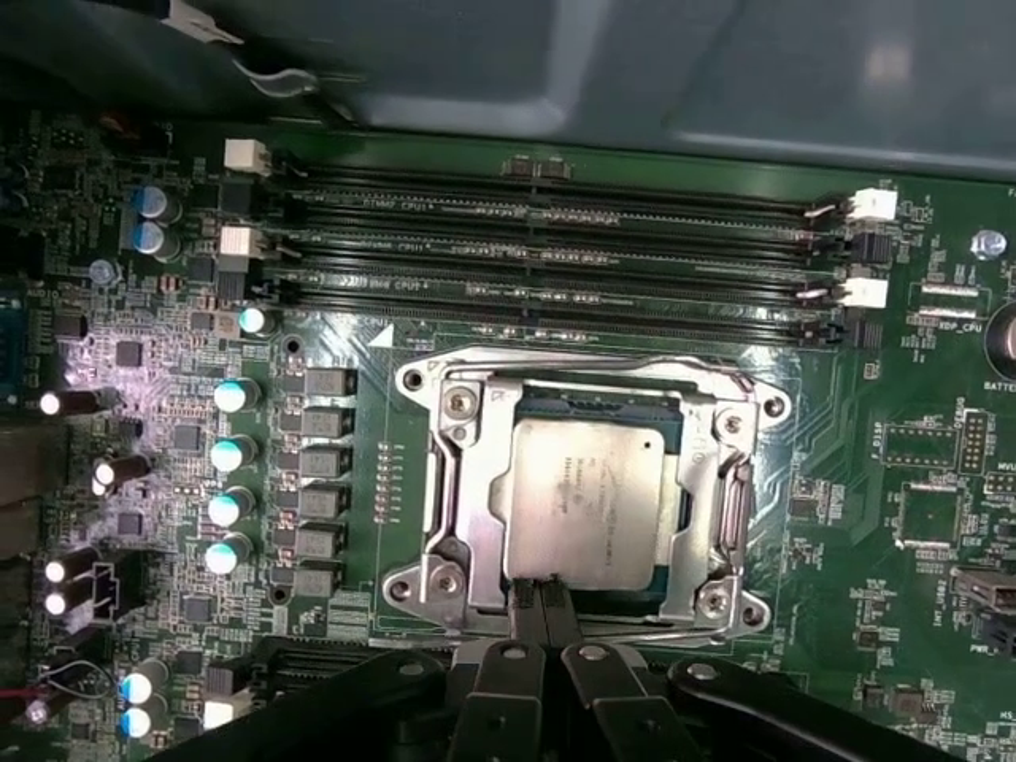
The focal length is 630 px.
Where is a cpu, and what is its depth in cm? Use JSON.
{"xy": [580, 494], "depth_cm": 16.0}
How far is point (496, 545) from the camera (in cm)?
16.1
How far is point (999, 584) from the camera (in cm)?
15.7
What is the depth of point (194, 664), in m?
0.170
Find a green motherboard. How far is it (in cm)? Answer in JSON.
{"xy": [905, 446], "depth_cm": 16.7}
